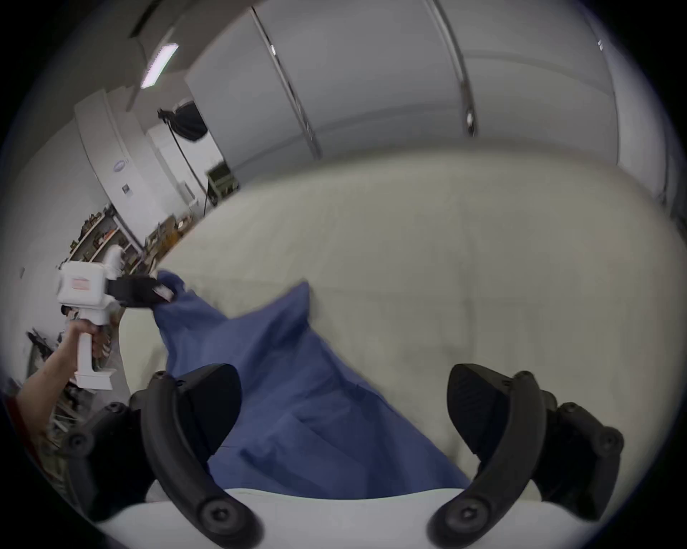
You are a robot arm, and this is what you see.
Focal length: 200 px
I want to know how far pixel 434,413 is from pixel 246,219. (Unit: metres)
Approximately 0.606 metres.

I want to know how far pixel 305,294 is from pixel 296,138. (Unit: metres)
Approximately 1.413 metres.

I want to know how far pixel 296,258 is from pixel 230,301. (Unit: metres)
Approximately 0.128 metres.

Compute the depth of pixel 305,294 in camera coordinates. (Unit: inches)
Approximately 9.4 inches.

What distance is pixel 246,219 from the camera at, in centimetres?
Approximately 53.7 centimetres.

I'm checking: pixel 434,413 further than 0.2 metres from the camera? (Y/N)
N.

